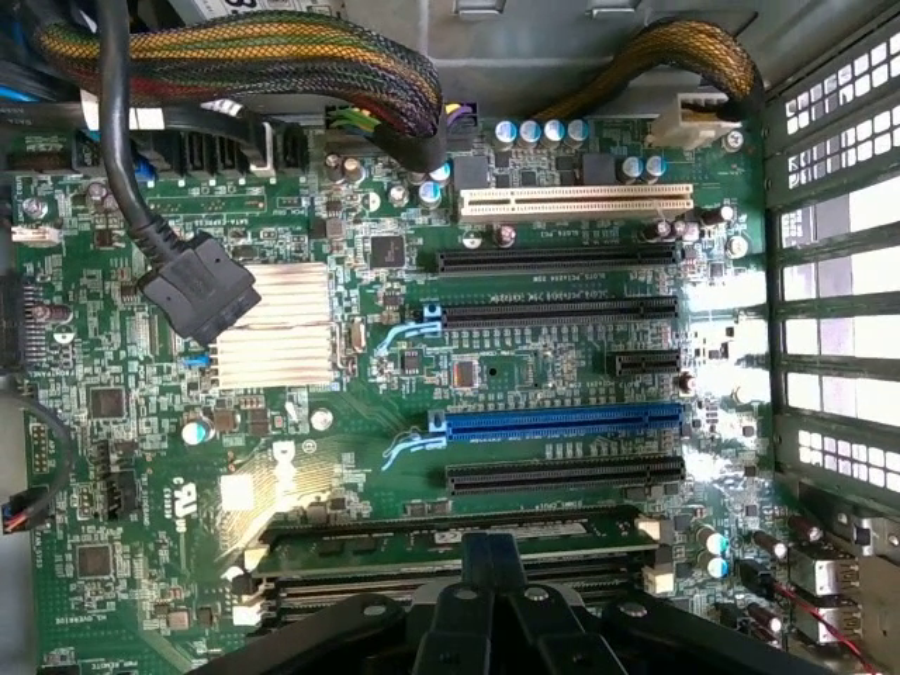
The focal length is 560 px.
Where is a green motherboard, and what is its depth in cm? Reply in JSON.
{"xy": [304, 463], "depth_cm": 20.9}
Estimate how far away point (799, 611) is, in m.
0.215
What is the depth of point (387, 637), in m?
0.094
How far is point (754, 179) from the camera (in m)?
0.219
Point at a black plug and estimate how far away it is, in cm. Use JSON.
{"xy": [204, 291], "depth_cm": 14.1}
